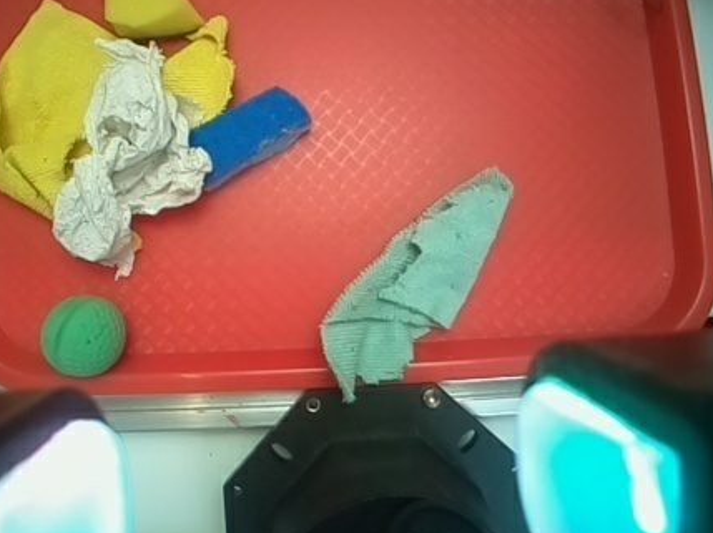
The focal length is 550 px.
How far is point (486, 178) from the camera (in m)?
0.302
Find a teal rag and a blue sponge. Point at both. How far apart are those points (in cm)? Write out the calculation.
Teal rag: pixel (429, 274), depth ≈ 28.9 cm
Blue sponge: pixel (251, 130), depth ≈ 29.6 cm
Difference in the image plane ≈ 12.2 cm
Depth difference = 29.6 - 28.9 = 0.7 cm
Total distance = √(difference in the image plane² + depth difference²) = √(12.2² + 0.7²) = 12.2 cm
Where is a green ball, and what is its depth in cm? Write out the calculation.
Location: (82, 334)
Opposite edges: (42, 337), (125, 337)
Size in the image = 125 - 42 = 83 px
True size ≈ 4.1 cm
Depth = focal length · true size / size in the image = 550 · 4.1 / 83 = 27.2 cm
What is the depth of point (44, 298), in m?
0.300
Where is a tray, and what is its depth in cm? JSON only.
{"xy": [604, 156], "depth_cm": 31.5}
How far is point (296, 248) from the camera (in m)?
0.306
